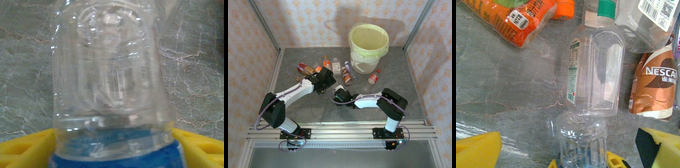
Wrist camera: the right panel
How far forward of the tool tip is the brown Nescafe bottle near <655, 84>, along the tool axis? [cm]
10.8 cm
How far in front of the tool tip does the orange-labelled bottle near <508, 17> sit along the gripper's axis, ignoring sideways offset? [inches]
2.1 in
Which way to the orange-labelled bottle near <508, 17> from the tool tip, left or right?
left
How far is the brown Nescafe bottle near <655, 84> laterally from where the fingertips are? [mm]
right: 125 mm
